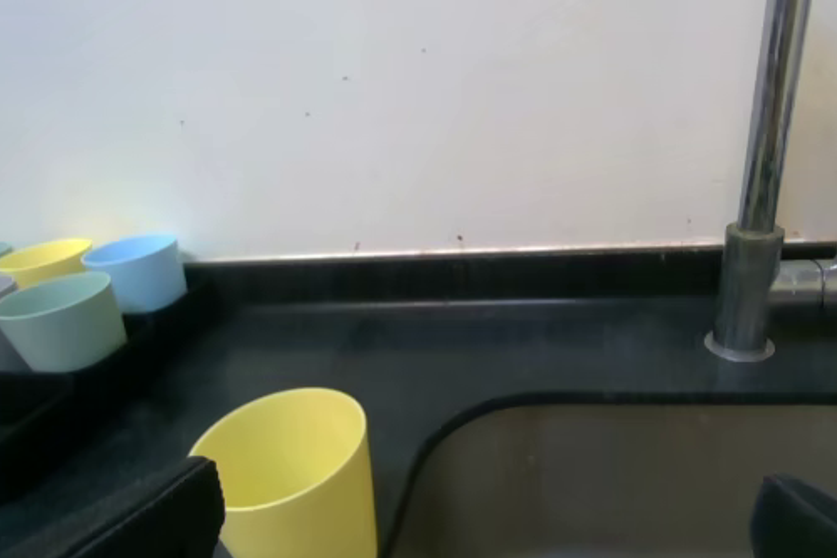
Hooking the tray at 67,411 and towing it rightward across the picture would take it which way, toward the centre or away from the centre?
A) away from the centre
B) toward the centre
B) toward the centre
With 12 o'clock as straight ahead, which is closer to the direction of the faucet for a viewer at the camera looking where it looks: 3 o'clock or 9 o'clock?
A) 3 o'clock
B) 9 o'clock
A) 3 o'clock
